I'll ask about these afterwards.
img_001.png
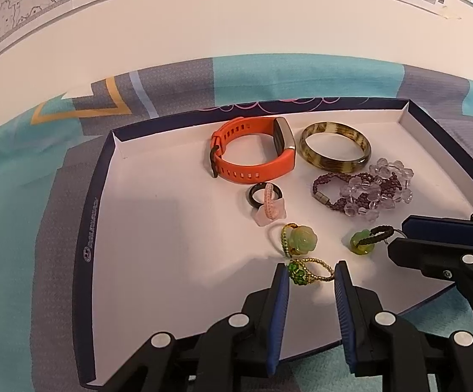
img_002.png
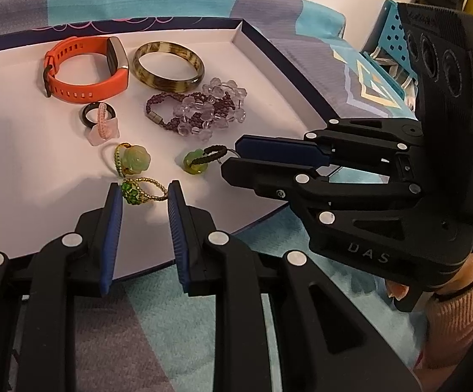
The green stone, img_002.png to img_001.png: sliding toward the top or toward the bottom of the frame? toward the bottom
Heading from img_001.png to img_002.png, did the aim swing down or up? down
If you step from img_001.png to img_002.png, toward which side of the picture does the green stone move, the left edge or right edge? left edge
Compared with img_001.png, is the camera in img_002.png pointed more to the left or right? right
